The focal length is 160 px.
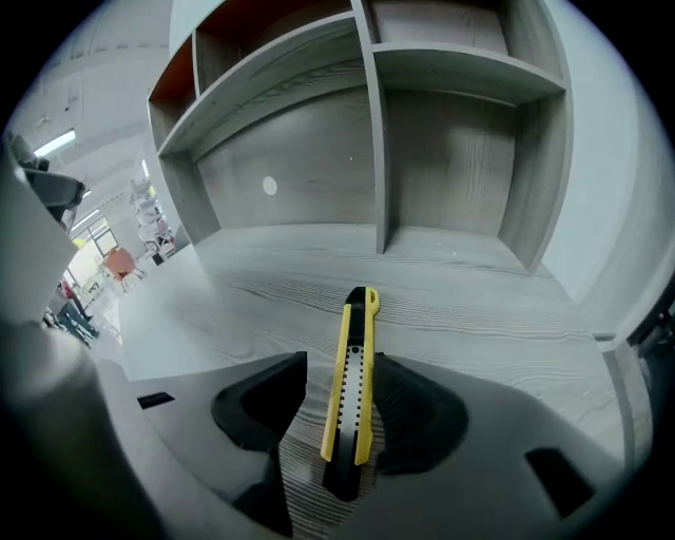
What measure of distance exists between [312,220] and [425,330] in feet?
1.127

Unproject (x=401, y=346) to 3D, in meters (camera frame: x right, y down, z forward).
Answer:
(0.053, 0.060, 0.120)

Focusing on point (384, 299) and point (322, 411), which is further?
point (384, 299)

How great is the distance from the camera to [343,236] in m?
0.295

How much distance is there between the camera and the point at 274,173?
334 mm

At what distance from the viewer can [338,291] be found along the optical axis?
18.1 centimetres

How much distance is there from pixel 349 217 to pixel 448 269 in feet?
0.759

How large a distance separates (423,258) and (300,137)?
332mm

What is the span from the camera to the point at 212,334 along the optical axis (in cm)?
15.2

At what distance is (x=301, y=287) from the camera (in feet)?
0.646

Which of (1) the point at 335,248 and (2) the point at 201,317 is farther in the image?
(1) the point at 335,248

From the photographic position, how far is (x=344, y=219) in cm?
34.8

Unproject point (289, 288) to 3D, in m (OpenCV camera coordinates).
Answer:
(-0.062, 0.018, 0.198)

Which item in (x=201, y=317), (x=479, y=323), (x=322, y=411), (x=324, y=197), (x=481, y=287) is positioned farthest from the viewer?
(x=324, y=197)

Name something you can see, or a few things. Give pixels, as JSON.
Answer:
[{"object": "yellow box cutter", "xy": [353, 369]}]

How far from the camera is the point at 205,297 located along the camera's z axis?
0.687 ft

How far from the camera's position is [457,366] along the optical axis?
0.315 ft

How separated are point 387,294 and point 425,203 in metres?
0.214
